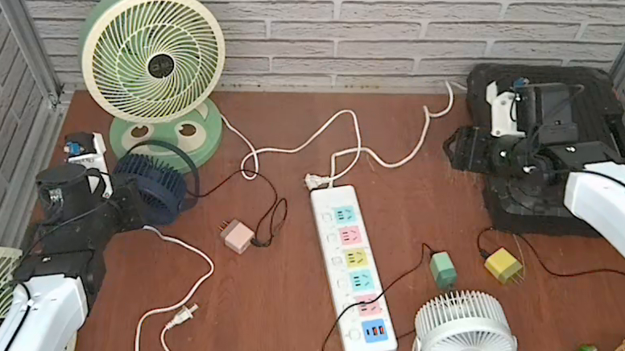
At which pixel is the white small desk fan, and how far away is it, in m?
(461, 336), 0.772 m
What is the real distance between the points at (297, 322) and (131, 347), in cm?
25.3
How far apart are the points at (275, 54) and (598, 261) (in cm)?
70.9
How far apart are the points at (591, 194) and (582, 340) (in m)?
0.399
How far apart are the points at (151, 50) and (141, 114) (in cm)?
12.3
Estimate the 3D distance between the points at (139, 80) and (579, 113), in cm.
80.3
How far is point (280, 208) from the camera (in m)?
1.043
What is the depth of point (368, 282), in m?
0.922
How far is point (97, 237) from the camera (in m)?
0.708
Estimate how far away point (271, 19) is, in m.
1.131
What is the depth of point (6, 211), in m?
1.088
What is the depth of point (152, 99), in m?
0.969
